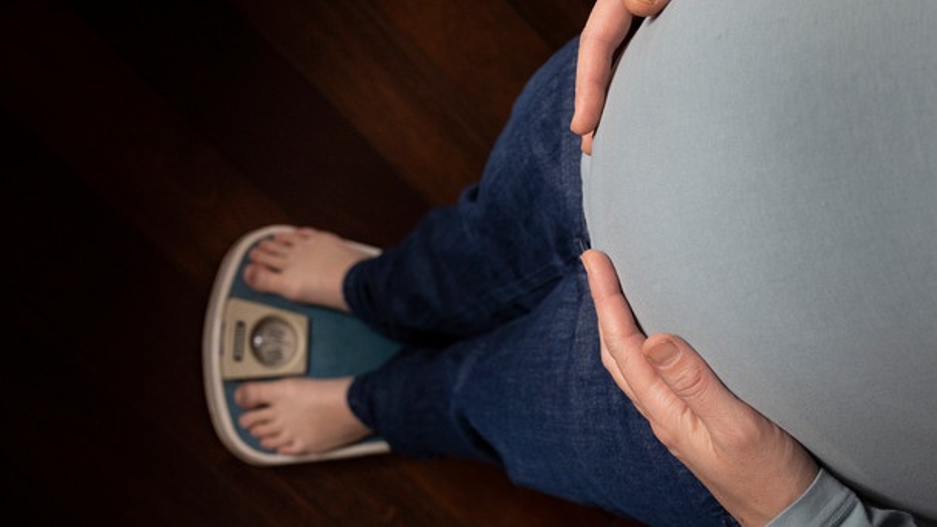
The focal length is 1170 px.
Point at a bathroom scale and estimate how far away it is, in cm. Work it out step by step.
Location: (277, 350)
Edge pixels: (218, 269), (354, 455)
Apparent size = √((354 - 218)² + (455 - 269)²) = 230 px
Actual size ≈ 28.5 cm
Depth = focal length · actual size / apparent size = 1170 · 28.5 / 230 = 145.0 cm
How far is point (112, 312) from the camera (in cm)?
144.3
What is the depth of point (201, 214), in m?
1.479
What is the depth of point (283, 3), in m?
1.516
